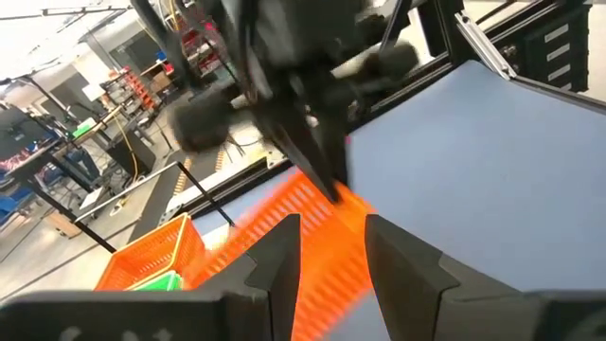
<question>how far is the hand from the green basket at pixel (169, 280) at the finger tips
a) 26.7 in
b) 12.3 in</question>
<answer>b) 12.3 in</answer>
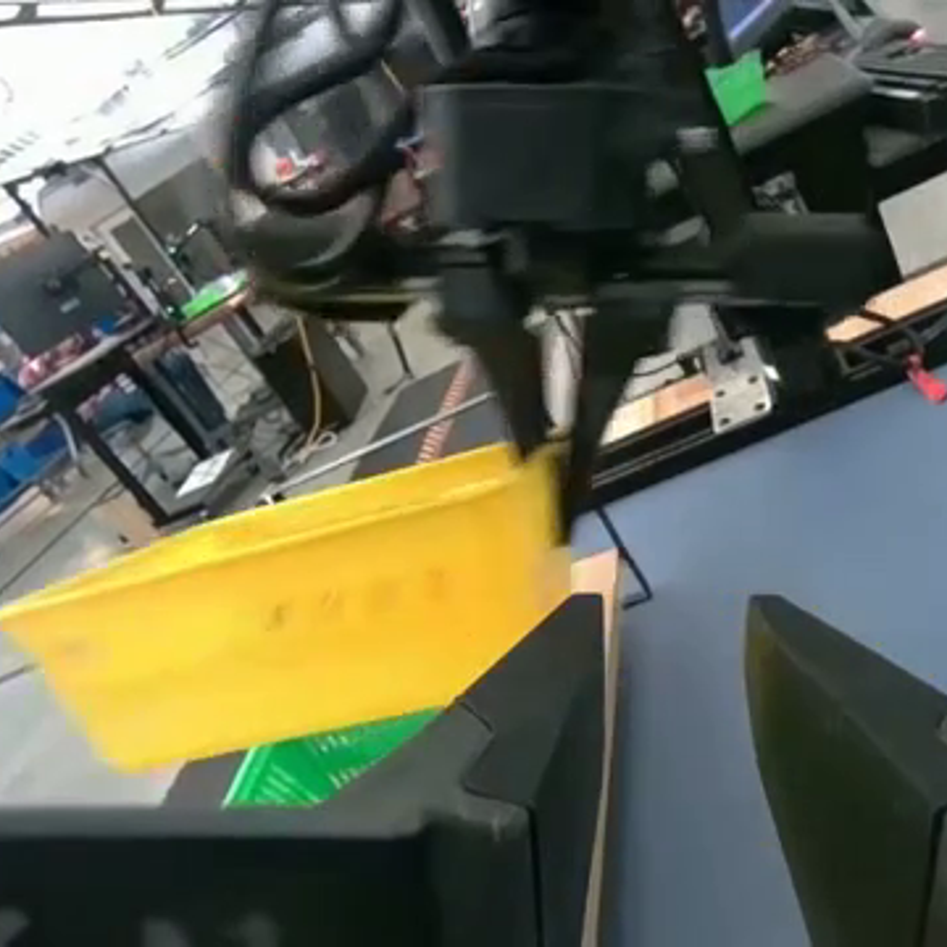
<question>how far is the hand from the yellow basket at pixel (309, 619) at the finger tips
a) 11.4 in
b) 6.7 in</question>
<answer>b) 6.7 in</answer>
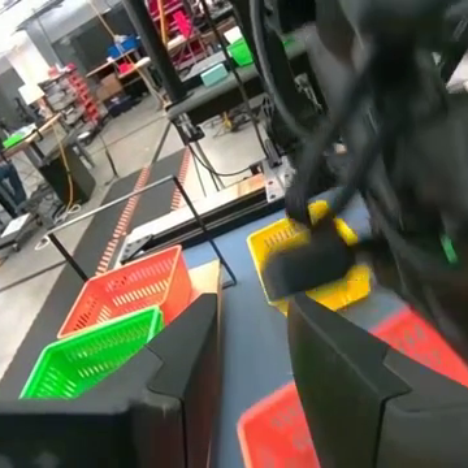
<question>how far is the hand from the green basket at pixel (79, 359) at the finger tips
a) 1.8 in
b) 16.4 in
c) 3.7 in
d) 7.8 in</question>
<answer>b) 16.4 in</answer>
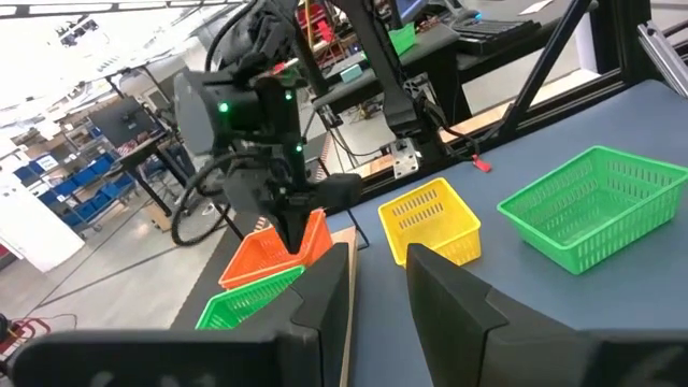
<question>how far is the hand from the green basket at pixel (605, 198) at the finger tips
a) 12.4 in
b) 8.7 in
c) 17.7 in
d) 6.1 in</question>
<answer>c) 17.7 in</answer>
